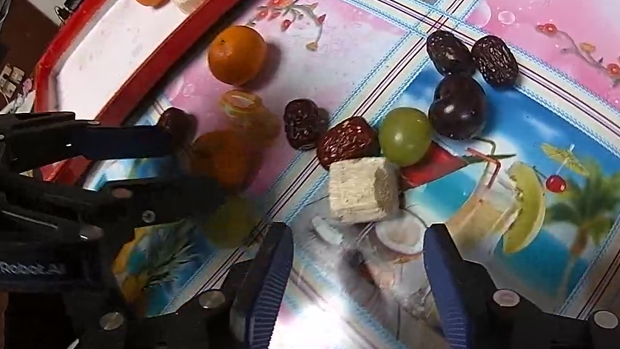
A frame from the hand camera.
The grape at (x=405, y=133) and the red-rimmed white tray at (x=116, y=47) differ in depth, and the closer of them is the grape.
For the grape at (x=405, y=133), the width is 23mm.
The straight-line distance between the grape at (x=405, y=133) and the red-rimmed white tray at (x=116, y=47) is 293mm.
